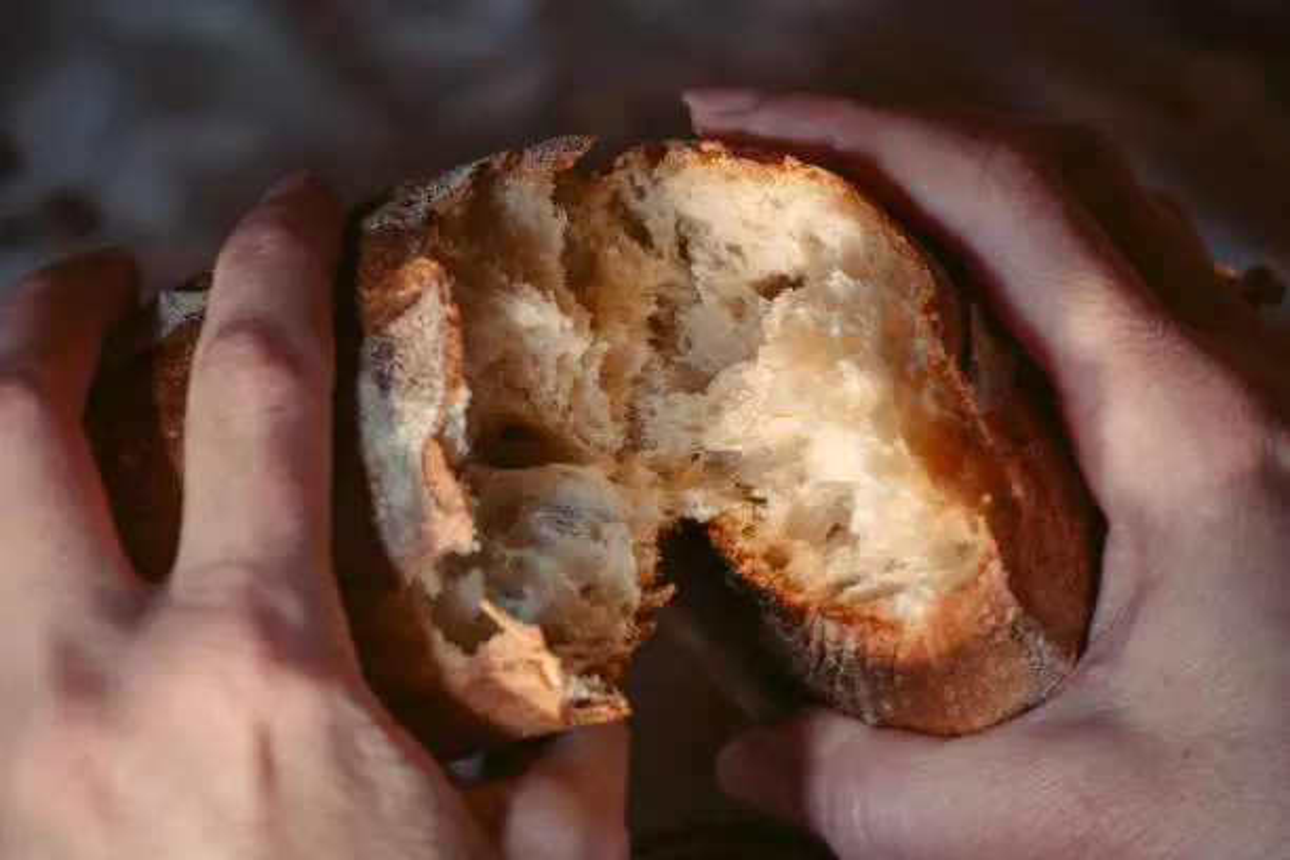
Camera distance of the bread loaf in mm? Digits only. 305
